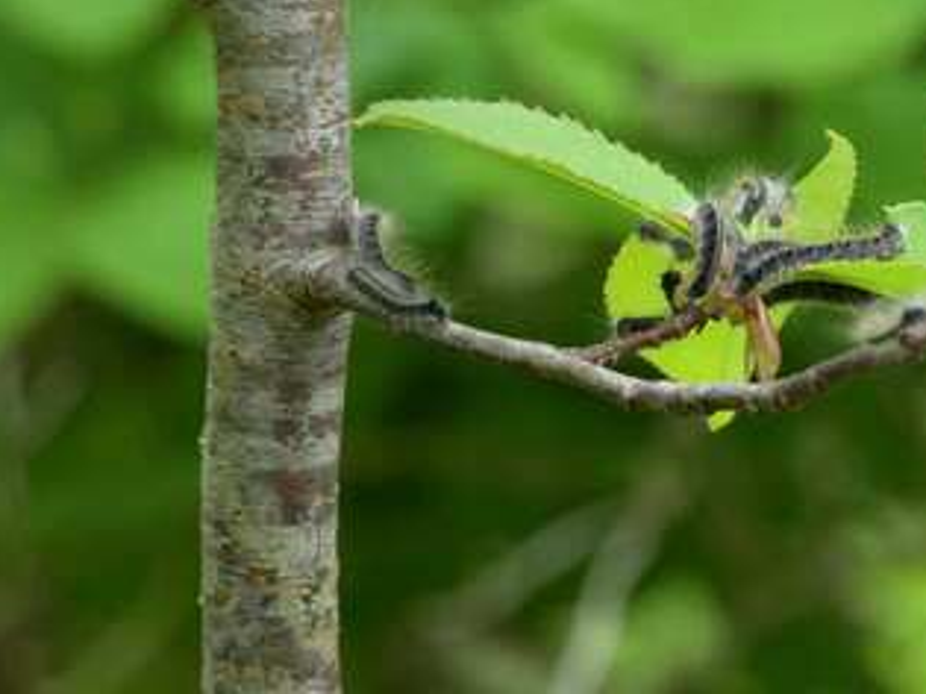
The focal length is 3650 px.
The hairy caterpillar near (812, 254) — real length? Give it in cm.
2.6 cm
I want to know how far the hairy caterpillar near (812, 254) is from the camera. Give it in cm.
54.7 cm
